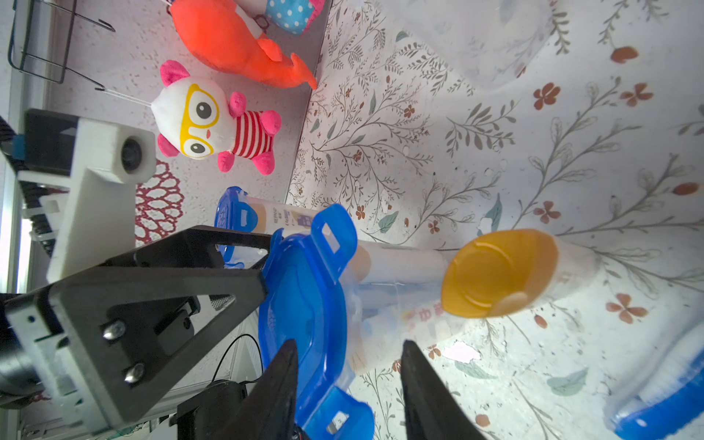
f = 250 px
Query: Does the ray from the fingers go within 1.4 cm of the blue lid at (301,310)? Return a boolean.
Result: False
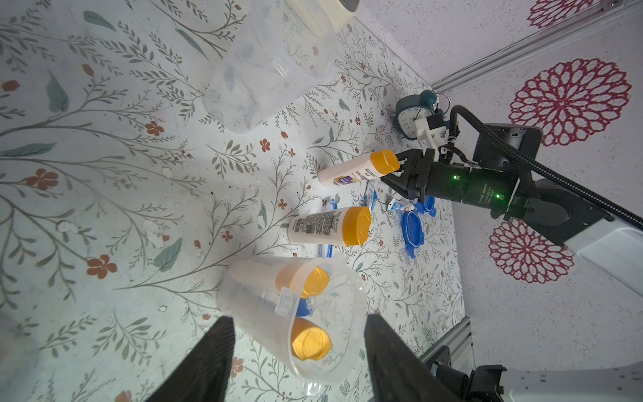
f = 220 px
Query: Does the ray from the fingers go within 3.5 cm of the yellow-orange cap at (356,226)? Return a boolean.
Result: False
